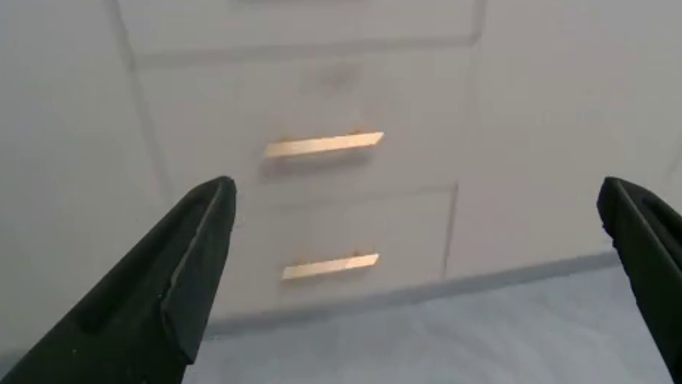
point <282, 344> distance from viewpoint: 0.84 metres.
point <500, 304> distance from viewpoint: 0.88 metres.
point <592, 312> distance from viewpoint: 0.86 metres.
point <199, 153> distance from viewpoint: 0.63 metres.
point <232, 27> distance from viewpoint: 0.54 metres.
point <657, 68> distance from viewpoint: 0.69 metres.
